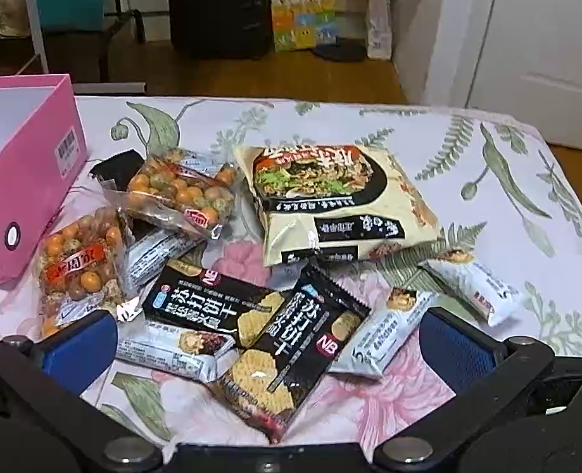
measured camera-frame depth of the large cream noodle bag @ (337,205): 39.0 cm
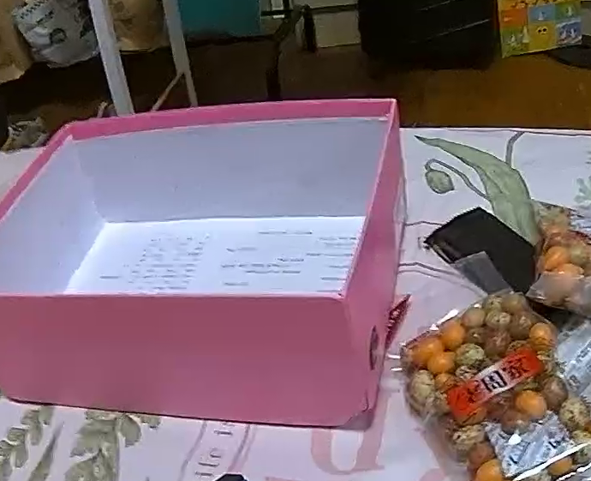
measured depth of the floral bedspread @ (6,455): 41.0 cm
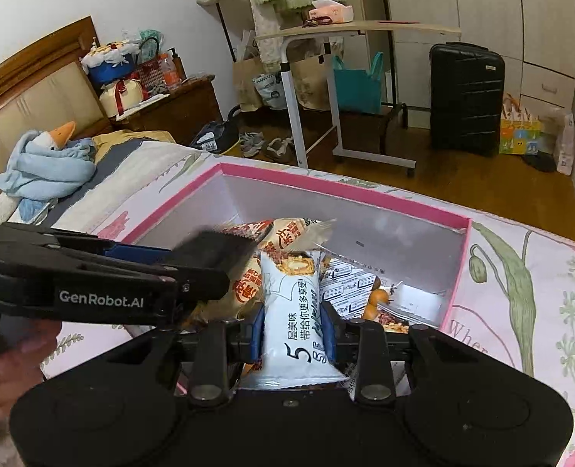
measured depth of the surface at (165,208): 29.5 cm
